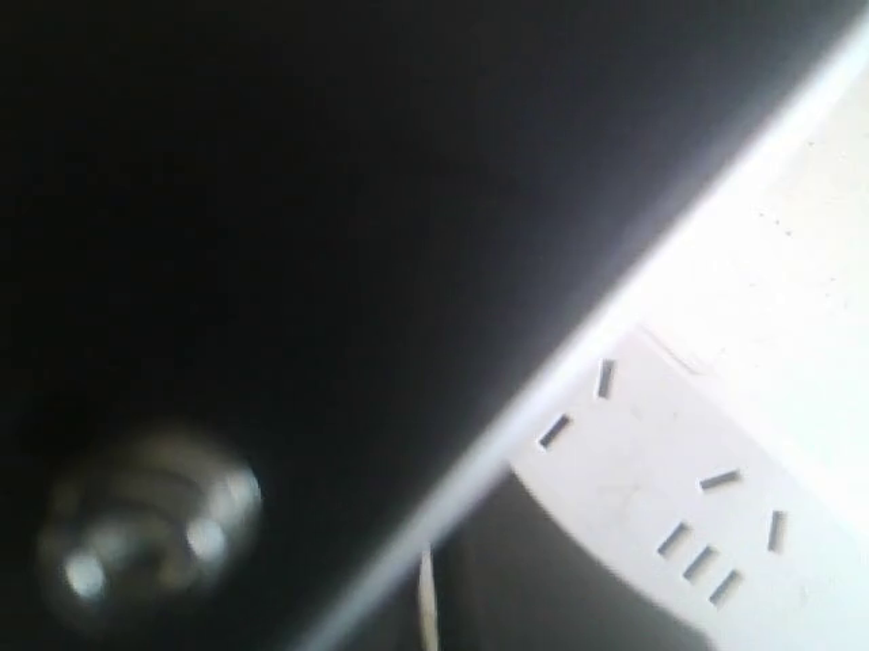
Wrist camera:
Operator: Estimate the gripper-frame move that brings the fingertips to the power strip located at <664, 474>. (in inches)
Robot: Should be 2.0 inches right, 0.6 inches down and 0.8 inches forward.
